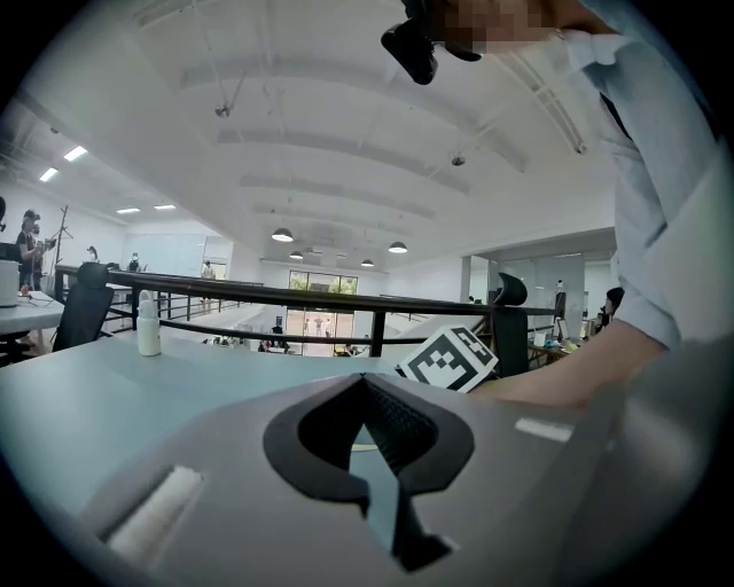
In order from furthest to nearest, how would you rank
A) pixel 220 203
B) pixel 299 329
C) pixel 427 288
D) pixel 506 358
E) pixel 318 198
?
1. pixel 299 329
2. pixel 427 288
3. pixel 318 198
4. pixel 220 203
5. pixel 506 358

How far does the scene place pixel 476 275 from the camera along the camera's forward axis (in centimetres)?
470.3

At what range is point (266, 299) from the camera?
2.432 feet

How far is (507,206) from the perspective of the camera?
2.690m

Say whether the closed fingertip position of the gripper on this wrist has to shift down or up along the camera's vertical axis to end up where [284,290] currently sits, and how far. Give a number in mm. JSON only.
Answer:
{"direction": "up", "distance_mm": 51}

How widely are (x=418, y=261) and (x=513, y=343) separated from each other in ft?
17.921

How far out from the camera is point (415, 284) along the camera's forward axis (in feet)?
19.444

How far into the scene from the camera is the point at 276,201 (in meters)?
4.524

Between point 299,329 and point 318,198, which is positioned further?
point 299,329

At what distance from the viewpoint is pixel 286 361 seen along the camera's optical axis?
60.0cm

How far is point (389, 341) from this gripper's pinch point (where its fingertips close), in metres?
0.853

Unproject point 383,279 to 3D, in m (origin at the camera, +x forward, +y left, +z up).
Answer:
(7.886, -1.034, 0.501)

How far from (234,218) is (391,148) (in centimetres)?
432.4

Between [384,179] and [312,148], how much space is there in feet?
5.736

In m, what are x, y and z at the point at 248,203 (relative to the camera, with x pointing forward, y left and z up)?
(4.407, 3.412, 2.630)

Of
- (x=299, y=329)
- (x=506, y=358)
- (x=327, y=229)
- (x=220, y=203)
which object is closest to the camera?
(x=506, y=358)

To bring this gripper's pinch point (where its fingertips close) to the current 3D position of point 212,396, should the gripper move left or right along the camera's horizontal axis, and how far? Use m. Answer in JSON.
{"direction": "left", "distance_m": 0.379}

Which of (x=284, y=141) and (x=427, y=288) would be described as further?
(x=427, y=288)

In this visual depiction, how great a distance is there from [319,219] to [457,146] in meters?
4.265

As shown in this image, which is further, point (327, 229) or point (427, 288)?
point (327, 229)

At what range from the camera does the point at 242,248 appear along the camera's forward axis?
16.176 feet

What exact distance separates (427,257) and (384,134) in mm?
3818

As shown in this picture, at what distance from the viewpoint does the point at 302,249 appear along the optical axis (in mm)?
6532

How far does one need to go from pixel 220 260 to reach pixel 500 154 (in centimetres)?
726.4

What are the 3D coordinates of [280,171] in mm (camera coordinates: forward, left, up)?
(3424, 1903, 2814)

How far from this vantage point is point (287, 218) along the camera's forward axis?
5.243 metres

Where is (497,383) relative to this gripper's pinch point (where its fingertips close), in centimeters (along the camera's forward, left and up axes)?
(3.2, -13.5, -4.5)
